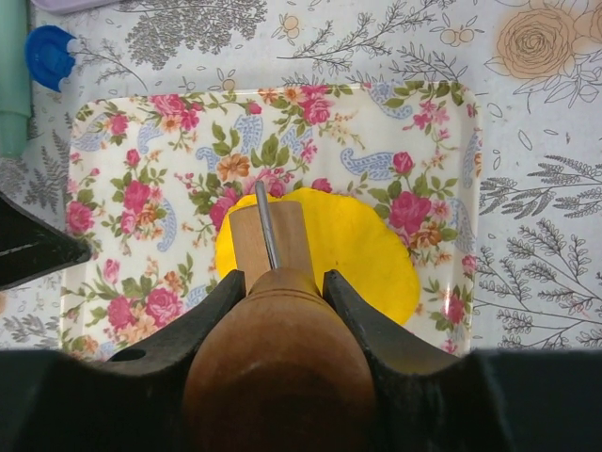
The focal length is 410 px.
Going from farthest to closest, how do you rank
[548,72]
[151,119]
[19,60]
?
[19,60] > [151,119] > [548,72]

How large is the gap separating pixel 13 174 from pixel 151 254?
167mm

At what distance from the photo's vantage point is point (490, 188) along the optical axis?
0.802 feet

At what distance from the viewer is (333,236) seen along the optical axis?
258 mm

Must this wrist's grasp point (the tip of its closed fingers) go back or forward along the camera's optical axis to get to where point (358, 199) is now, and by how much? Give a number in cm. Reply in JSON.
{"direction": "forward", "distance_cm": 11.3}

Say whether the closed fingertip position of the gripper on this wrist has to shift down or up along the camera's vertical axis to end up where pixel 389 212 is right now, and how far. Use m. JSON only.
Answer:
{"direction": "up", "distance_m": 0.028}

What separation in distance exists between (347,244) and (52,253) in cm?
21.6

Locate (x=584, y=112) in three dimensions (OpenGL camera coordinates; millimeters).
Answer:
(159, 64, -232)

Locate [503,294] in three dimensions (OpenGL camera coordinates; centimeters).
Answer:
(11.8, -4.0, -24.0)

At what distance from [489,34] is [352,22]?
0.280 ft

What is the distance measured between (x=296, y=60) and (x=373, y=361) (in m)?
0.25

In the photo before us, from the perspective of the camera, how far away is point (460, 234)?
24.5 centimetres

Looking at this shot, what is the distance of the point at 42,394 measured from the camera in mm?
34

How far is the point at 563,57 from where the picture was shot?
0.24m

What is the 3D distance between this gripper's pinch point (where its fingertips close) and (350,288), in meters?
0.03

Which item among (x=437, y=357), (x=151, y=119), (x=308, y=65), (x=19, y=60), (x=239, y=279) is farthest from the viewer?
(x=19, y=60)

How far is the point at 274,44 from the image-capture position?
28.7cm

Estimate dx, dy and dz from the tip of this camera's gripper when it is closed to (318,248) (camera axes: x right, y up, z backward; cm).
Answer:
(1.7, 0.6, -11.1)

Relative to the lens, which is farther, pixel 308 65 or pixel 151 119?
pixel 151 119

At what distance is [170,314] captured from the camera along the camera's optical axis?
11.80 inches

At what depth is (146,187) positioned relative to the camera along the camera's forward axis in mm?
310

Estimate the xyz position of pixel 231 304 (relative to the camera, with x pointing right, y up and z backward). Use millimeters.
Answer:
(-19, -22, -113)

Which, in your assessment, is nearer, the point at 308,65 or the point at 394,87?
the point at 394,87

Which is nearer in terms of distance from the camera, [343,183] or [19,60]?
[343,183]

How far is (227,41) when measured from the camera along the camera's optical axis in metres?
0.30

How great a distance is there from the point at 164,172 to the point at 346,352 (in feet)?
0.88

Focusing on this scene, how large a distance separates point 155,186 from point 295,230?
0.19 m
